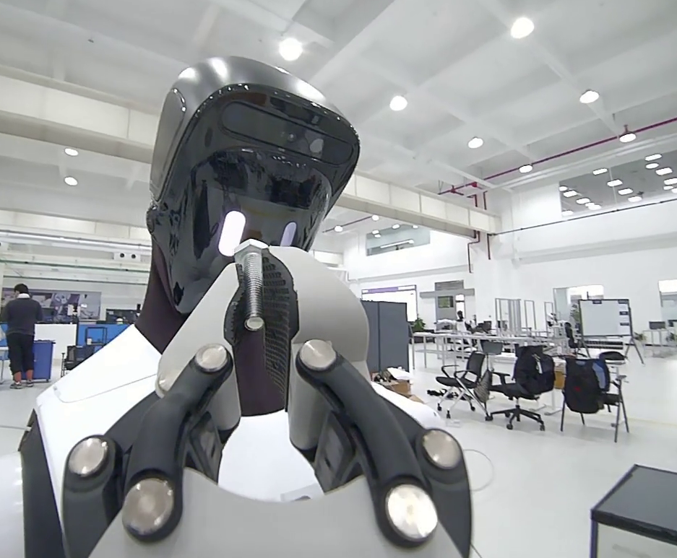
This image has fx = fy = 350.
Along the viewing direction, how far away is the point at (32, 211), in metres?
Roughly 5.47 meters
I'm trying to figure out if the point at (82, 295) or the point at (446, 79) is closer to the camera. Which?
The point at (446, 79)
What's the spatial distance between the point at (565, 195) and the point at (537, 25), in metres?
Roughly 4.28 meters
